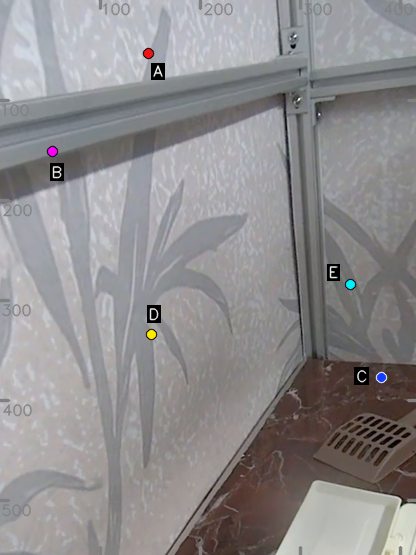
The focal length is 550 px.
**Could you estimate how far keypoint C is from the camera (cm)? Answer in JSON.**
{"value_cm": 81.4}

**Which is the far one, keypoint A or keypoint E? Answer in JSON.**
{"value": "keypoint E"}

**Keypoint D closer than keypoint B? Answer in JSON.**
{"value": false}

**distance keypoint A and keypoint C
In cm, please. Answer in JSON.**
{"value_cm": 48.9}

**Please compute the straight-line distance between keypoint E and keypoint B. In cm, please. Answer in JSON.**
{"value_cm": 61.6}

